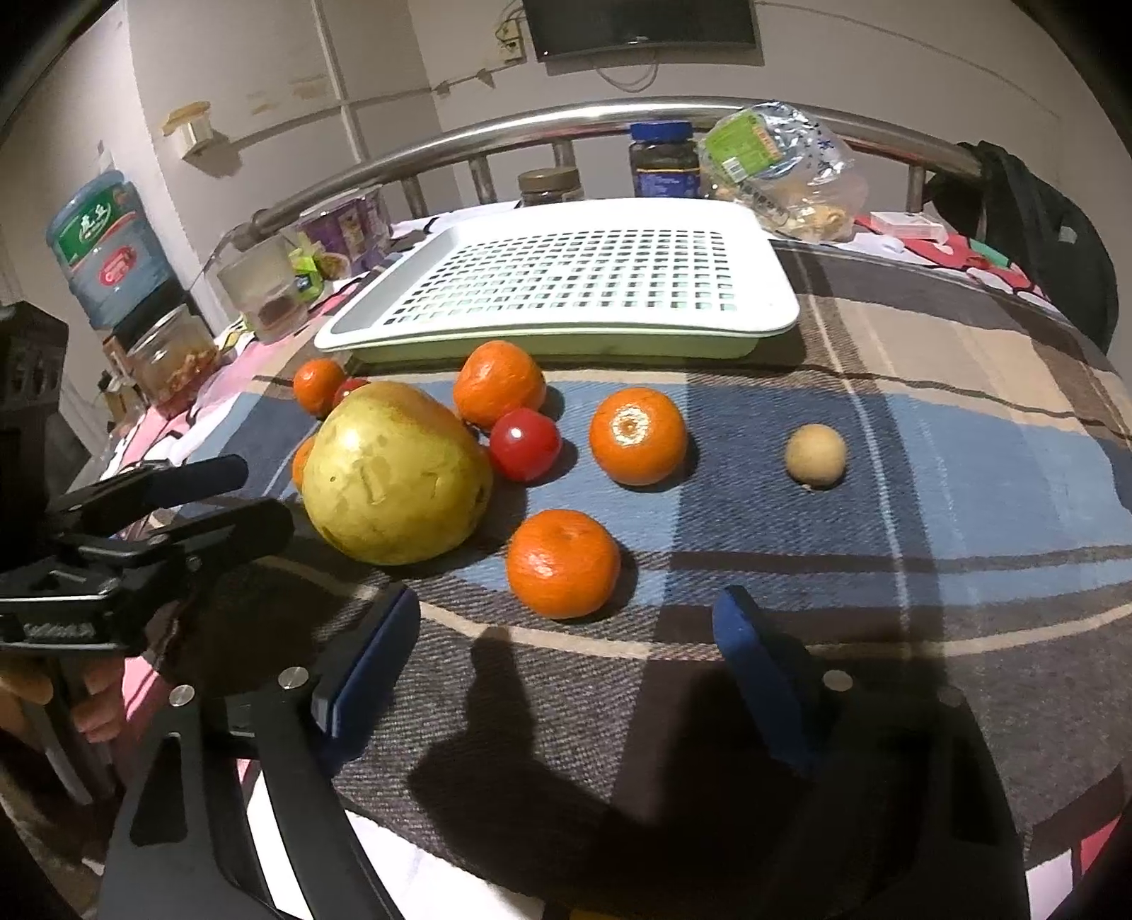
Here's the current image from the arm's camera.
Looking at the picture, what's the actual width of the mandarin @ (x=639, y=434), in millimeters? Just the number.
38
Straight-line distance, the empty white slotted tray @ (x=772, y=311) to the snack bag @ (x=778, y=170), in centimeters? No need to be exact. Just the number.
27
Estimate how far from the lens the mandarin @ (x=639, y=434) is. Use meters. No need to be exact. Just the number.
0.16
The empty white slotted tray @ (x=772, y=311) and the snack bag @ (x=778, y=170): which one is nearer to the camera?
empty white slotted tray
